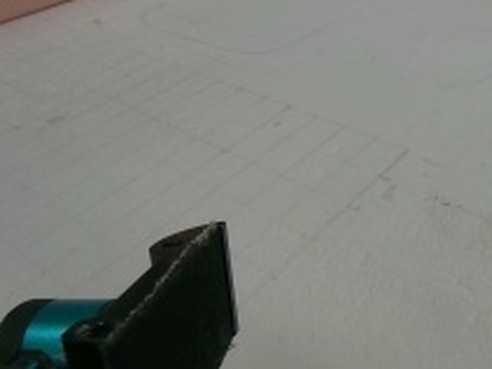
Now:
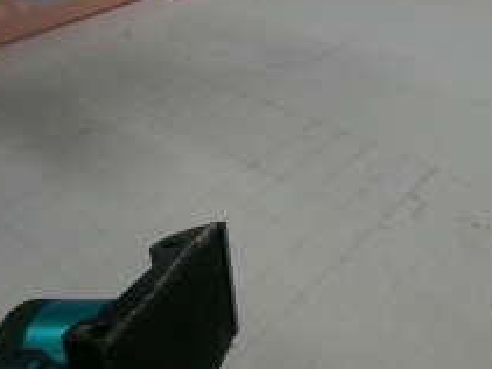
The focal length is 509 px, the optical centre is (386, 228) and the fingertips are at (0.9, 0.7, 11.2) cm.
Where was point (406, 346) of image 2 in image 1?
[376, 322]
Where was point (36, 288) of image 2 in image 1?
[4, 275]
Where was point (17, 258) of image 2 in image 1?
out of view
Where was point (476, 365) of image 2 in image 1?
[445, 339]
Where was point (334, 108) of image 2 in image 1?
[307, 93]
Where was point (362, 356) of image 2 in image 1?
[332, 333]
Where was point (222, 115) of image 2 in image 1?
[194, 102]
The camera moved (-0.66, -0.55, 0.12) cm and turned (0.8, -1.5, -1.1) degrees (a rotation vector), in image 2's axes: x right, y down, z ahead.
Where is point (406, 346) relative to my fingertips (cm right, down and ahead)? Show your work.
Match in image 1: (376, 322)
Lens distortion: small
Corrected for the turn = (376, 322) rotated by (-0.8, 1.5, 1.1) degrees = (387, 329)
Shift in x = 387 - 406 = -19 px
Pixels from centre = 387 - 386 = 1 px
Depth = (focal length * move right - pixels from centre * move ahead) / shift = (509 * (-0.66) - 1 * 0.12) / (-19) = (-335.94 - 0.12) / (-19) = -336.06 / (-19) = 17.7 cm
Right of the camera = (x - centre x) * depth / focal length = (406 - 386) * 17.7 / 509 = 0.7 cm
Down from the camera = (y - centre y) * depth / focal length = (346 - 228) * 17.7 / 509 = 4.1 cm
From the fingertips = (right, down, depth) - fingertips = (0.7, 4.1, 17.7) - (0.9, 0.7, 11.2) = (-0.2, 3.4, 6.5) cm
Between the fingers? no
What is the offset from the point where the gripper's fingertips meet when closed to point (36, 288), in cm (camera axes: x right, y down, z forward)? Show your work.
Match in image 1: (4, 275)
Lens distortion: small
Corrected for the turn = (4, 275) rotated by (-0.8, 1.5, 1.1) degrees = (23, 274)
Shift in y = 274 - 288 = -14 px
Pixels from centre = 274 - 228 = 46 px
Depth = (focal length * move down - pixels from centre * move ahead) / shift = (509 * (-0.55) - 46 * 0.12) / (-14) = (-279.95 - 5.52) / (-14) = -285.47 / (-14) = 20.4 cm
Right of the camera: about -14.2 cm
Down from the camera: about 2.4 cm
From the fingertips = (right, down, depth) - fingertips = (-14.2, 2.4, 20.4) - (0.9, 0.7, 11.2) = (-15.1, 1.7, 9.2) cm
Between the fingers? no
